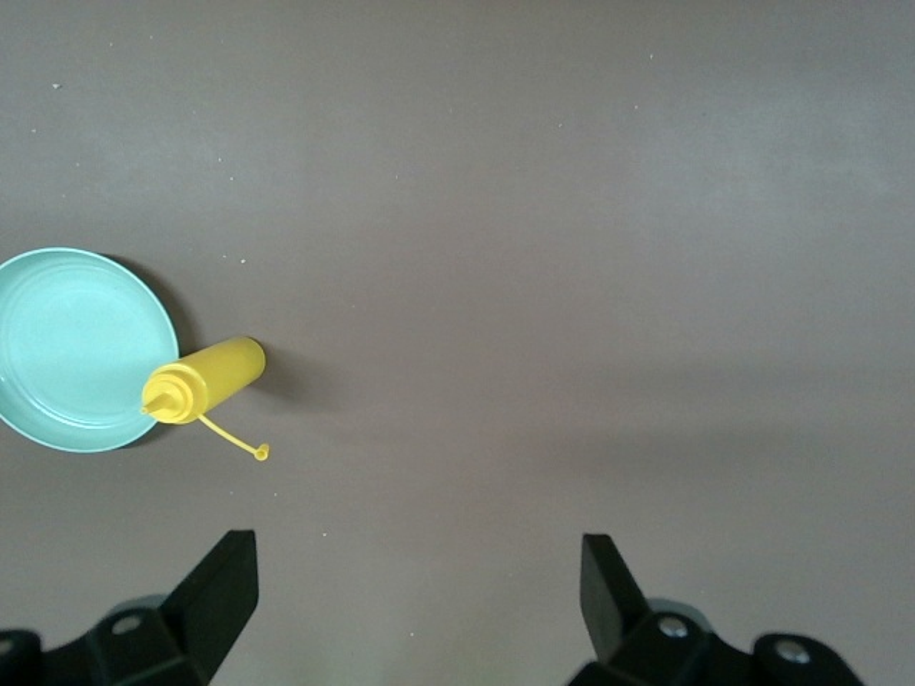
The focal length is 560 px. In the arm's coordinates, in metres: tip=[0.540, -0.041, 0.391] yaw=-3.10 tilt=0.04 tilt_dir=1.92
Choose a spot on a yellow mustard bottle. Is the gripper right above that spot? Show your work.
Yellow mustard bottle: at (189, 386)
Spot straight below the gripper: (441, 345)
Gap right in the picture ≈ -0.183 m
Gap up in the picture ≈ -0.005 m
Picture right, in the arm's axes = (cos(yaw), sin(yaw)) = (cos(-3.10), sin(-3.10)) = (-0.999, -0.042)
Picture up, in the arm's axes = (-sin(yaw), cos(yaw)) = (0.042, -0.999)
Move = gap right · picture right + gap up · picture up = -0.183 · (-0.999, -0.042) + (-0.005) · (0.042, -0.999) = (0.183, 0.013) m
Target = tip + move = (0.540, -0.041) + (0.183, 0.013) = (0.723, -0.028) m
Distance to move = √(0.183² + 0.013²) = 0.183 m
Lined up (within 0.02 m)? 0.183 ≥ 0.02, so no
